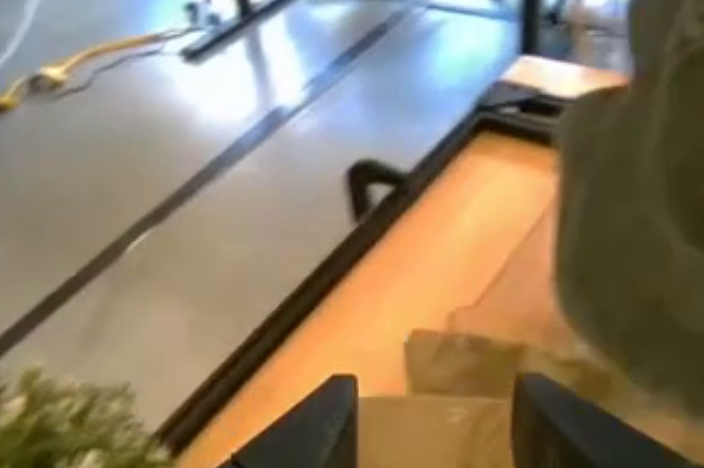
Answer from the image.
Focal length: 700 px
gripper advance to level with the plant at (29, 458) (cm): 19.9
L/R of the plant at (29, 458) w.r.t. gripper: left
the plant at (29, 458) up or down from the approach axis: down
